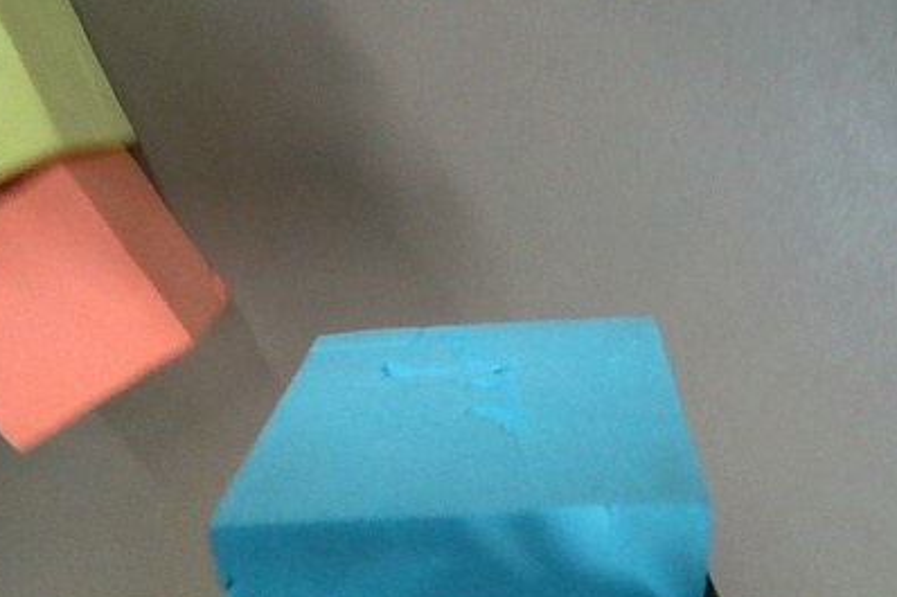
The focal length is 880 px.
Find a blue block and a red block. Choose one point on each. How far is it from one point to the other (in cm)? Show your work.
Blue block: at (460, 523), depth ≈ 10.4 cm
Red block: at (70, 287), depth ≈ 24.3 cm
Offset in the image plane ≈ 12.5 cm
Depth offset = 24.3 − 10.4 = 13.9 cm
Straight-line distance = √(offset in the image plane² + depth offset²) = √(12.5² + 13.9²) = 18.7 cm
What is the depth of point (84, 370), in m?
0.246
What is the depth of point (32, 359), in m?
0.244
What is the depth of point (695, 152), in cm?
29.8
